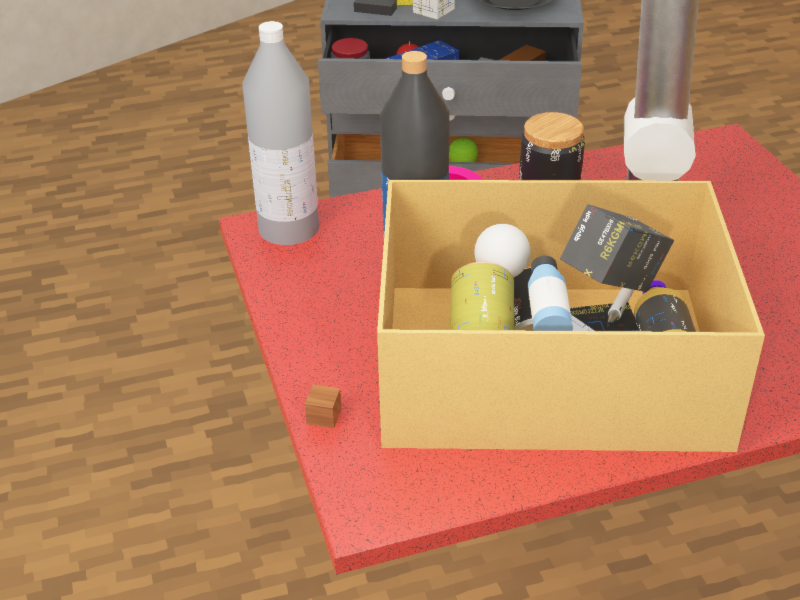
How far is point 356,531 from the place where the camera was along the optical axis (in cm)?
117.9

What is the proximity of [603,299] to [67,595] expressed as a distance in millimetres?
1292

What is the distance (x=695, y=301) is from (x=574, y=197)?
212 mm

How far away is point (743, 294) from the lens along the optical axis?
1221 millimetres

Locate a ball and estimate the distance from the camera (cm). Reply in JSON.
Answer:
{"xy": [503, 248], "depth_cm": 131.0}

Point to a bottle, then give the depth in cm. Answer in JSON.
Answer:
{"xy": [281, 141], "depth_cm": 149.1}

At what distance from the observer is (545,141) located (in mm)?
1543

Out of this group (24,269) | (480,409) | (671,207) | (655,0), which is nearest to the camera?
(480,409)

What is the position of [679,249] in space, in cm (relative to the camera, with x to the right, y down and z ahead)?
(36.2, -6.5, 145.3)

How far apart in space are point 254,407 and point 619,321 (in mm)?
1420

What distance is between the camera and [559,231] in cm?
144.1

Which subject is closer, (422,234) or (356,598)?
(422,234)

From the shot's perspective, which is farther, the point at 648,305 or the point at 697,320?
the point at 697,320

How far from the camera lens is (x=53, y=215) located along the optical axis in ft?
10.65

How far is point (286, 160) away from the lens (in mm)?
1510

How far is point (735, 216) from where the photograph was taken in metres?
1.63

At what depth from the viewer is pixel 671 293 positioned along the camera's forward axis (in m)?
1.31

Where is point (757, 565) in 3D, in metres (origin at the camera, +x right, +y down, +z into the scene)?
(0.706, 0.525, 2.218)

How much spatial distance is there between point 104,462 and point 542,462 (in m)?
1.47
